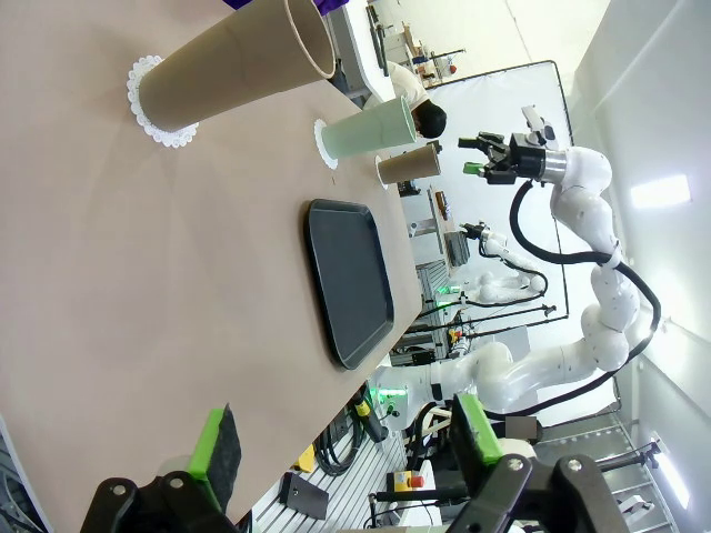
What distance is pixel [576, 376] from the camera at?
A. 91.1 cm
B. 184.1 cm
A
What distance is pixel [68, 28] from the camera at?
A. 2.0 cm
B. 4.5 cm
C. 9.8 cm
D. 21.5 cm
D
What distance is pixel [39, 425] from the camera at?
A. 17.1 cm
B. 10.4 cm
A
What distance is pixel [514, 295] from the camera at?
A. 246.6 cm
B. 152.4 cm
A
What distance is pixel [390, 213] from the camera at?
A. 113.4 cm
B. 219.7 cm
A
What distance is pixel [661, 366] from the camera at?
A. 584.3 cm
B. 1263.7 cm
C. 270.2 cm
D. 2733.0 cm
C
